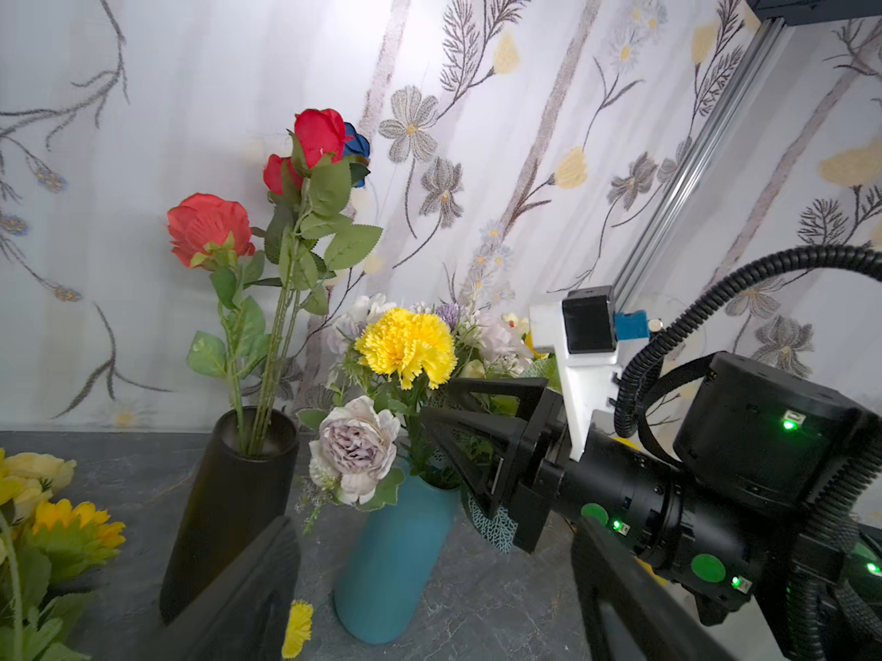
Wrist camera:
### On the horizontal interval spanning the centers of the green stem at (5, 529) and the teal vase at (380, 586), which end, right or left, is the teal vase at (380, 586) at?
right

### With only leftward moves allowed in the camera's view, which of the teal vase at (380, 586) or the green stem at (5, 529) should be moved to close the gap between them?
the teal vase

